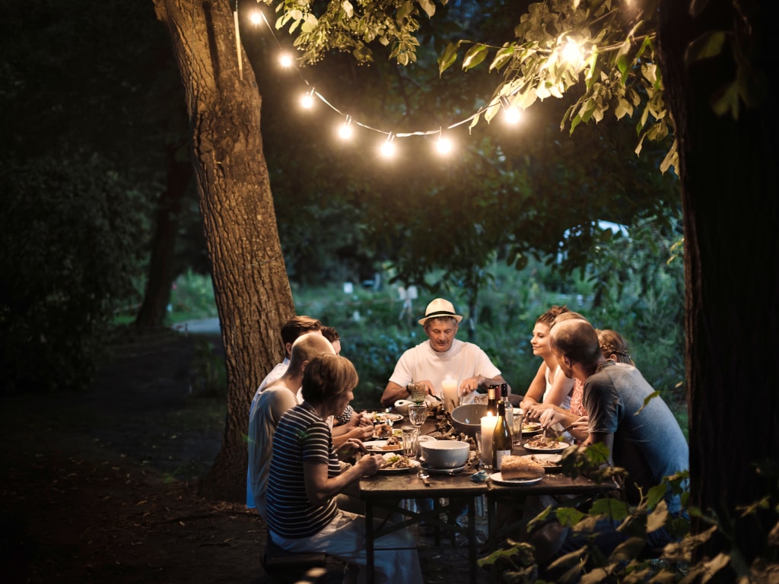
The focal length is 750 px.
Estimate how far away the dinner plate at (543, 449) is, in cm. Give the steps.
Edges: (522, 446), (570, 446)
Real size ≈ 23.8 cm
Size in pixels = 570 − 522 = 48 px
Depth = focal length × real size ÷ size in pixels = 750 × 23.8 ÷ 48 = 371.9 cm
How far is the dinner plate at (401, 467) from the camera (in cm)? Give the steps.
Edges: (378, 471), (419, 463)
Real size ≈ 20.0 cm
Size in pixels = √((419 − 378)² + (471 − 463)²) = 42 px
Depth = focal length × real size ÷ size in pixels = 750 × 20.0 ÷ 42 = 357.1 cm
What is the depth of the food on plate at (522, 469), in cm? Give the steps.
Edges: (500, 468), (544, 468)
Real size ≈ 20.2 cm
Size in pixels = 544 − 500 = 44 px
Depth = focal length × real size ÷ size in pixels = 750 × 20.2 ÷ 44 = 344.3 cm
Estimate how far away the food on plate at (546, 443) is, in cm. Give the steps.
Edges: (523, 444), (569, 444)
Real size ≈ 23.7 cm
Size in pixels = 569 − 523 = 46 px
Depth = focal length × real size ÷ size in pixels = 750 × 23.7 ÷ 46 = 386.4 cm
